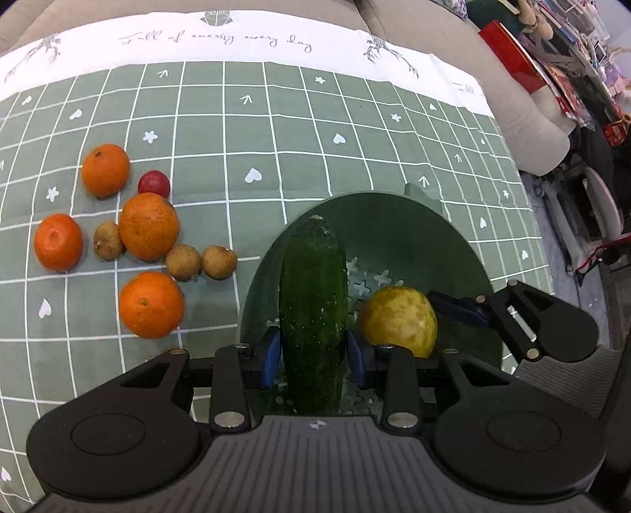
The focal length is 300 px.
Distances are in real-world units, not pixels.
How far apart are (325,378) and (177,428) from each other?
3.23 inches

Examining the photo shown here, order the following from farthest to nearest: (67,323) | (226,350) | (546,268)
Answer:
(546,268) > (67,323) > (226,350)

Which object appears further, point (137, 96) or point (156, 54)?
point (156, 54)

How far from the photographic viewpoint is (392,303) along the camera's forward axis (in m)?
0.20

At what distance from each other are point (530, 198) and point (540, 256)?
44.90 inches

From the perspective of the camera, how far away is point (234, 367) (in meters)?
0.09

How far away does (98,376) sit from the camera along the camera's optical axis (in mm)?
160

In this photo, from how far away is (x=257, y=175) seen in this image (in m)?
0.25

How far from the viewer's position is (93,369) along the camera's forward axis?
0.16 metres

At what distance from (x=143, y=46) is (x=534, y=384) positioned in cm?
49.0

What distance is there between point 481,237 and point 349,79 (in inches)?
10.56

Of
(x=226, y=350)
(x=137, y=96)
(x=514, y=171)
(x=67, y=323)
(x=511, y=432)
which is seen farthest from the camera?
(x=514, y=171)

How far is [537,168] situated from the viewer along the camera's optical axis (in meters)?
0.92

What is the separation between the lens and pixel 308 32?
352 millimetres

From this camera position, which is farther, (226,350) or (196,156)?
(196,156)

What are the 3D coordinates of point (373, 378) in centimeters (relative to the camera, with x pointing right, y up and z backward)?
(2.1, -4.3, -9.7)

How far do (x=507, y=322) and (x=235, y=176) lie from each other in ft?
0.78

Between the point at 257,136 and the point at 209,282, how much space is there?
0.479ft

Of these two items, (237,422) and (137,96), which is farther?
(137,96)

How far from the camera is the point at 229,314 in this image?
21.0cm

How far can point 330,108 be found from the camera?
30.7cm

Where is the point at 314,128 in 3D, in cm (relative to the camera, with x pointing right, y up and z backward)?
(-0.1, 13.4, -28.9)

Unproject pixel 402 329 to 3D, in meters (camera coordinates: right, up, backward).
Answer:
(0.059, -0.049, -0.189)
